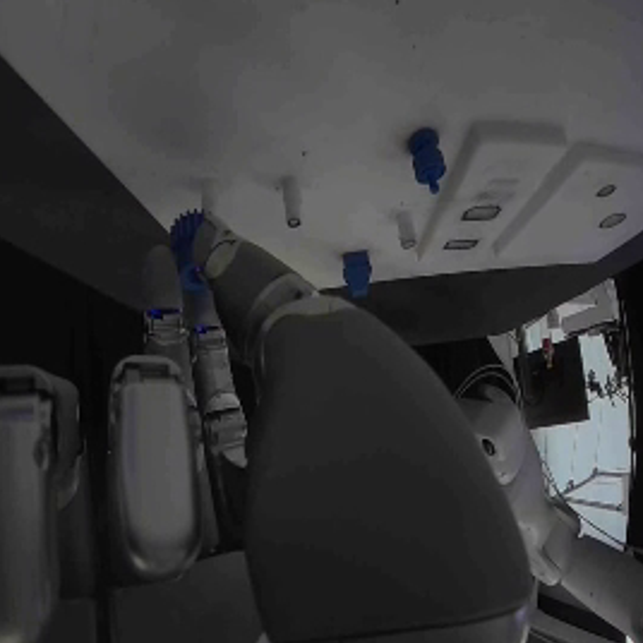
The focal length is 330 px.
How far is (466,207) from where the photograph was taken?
179mm

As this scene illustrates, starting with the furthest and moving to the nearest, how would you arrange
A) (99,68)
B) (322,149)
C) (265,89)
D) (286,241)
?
(286,241), (322,149), (265,89), (99,68)

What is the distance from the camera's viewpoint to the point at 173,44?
0.265 ft

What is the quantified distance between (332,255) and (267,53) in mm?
152

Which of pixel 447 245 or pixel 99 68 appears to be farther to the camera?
pixel 447 245

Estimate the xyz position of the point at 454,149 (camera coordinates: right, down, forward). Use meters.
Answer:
(0.066, -0.067, 0.145)

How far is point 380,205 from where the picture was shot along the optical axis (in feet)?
0.608

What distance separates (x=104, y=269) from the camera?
0.692 feet

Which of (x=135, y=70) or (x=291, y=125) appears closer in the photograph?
(x=135, y=70)

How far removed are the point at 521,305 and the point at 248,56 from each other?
488mm

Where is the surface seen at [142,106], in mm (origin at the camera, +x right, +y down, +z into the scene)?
(-63, -65, 98)

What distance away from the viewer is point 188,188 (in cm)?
14.5

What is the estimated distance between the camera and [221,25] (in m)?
0.080

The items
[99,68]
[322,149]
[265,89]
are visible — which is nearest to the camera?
[99,68]

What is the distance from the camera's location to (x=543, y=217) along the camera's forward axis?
19.0 cm

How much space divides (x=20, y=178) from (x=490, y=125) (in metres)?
0.221

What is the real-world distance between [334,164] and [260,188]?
38 mm

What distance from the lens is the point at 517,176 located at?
0.151m

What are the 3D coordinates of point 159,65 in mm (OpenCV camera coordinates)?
(-50, -69, 86)

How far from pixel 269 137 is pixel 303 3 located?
0.053 meters

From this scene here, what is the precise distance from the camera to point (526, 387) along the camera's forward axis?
58.88 inches

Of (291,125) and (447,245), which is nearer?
(291,125)

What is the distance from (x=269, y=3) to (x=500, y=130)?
0.107 m
